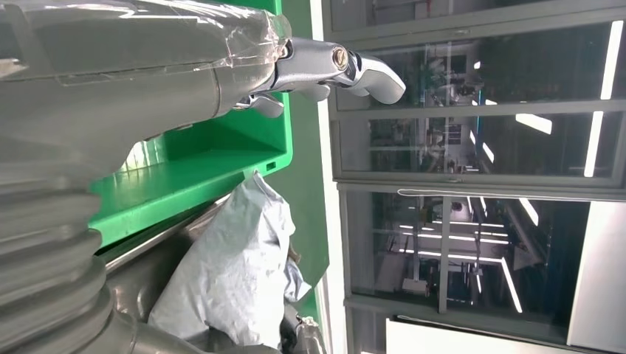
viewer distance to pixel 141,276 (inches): 9.1
